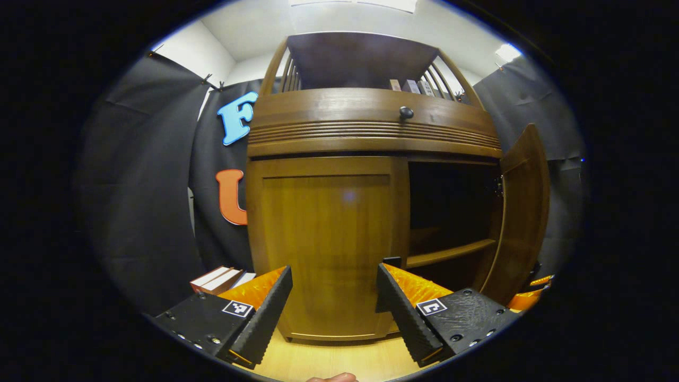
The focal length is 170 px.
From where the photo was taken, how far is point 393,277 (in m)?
0.111

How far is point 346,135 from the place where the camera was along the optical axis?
0.796 feet

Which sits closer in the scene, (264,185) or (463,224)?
(264,185)

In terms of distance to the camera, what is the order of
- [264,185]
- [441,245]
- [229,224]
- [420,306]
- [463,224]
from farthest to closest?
[229,224] > [463,224] > [441,245] > [264,185] > [420,306]

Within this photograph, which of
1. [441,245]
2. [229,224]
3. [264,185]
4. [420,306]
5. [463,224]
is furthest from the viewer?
[229,224]

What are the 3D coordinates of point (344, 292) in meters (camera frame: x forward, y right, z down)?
(0.260, 0.010, 0.203)

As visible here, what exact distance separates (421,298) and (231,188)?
0.756 meters

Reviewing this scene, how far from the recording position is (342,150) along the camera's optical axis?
0.796 feet

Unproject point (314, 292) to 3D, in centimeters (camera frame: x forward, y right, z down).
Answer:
(25.8, -4.3, 20.5)

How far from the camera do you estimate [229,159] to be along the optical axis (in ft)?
2.081

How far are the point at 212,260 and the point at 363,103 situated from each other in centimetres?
94.2

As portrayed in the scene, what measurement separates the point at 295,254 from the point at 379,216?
15.2 cm

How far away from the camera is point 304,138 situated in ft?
0.790

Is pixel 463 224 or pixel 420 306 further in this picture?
pixel 463 224

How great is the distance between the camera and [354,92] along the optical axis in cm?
24.9

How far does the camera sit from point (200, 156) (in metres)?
0.590

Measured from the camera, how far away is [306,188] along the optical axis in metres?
0.246

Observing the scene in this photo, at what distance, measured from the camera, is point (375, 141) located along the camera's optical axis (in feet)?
0.793

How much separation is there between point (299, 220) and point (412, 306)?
208mm

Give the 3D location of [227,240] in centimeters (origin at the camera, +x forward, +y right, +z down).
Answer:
(62.0, -50.1, 23.9)

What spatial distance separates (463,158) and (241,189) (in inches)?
29.60

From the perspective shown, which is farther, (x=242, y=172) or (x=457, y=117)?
(x=242, y=172)

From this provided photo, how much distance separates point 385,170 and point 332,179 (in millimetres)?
81
